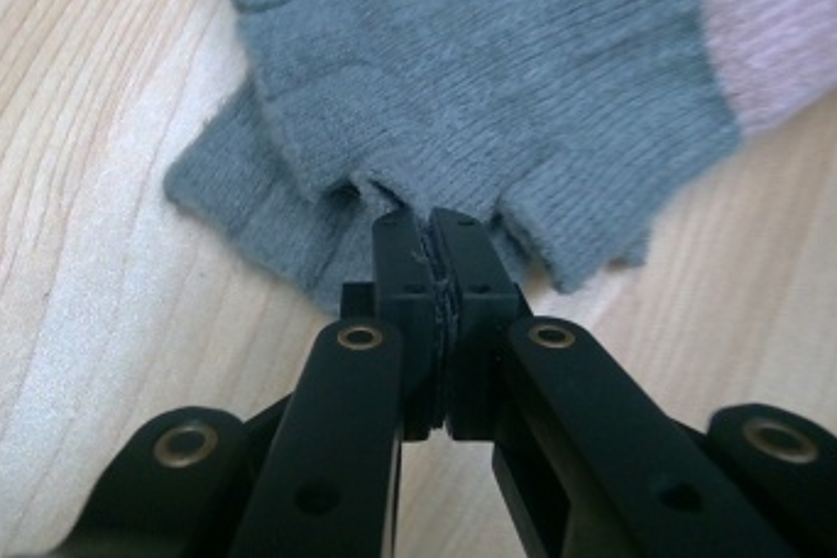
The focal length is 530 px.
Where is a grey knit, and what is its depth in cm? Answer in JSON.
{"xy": [500, 96], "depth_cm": 13.8}
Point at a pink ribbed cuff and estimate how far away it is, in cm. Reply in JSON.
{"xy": [799, 28], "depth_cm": 13.9}
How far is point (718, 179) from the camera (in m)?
0.146
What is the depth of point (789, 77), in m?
0.140
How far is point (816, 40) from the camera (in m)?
0.140
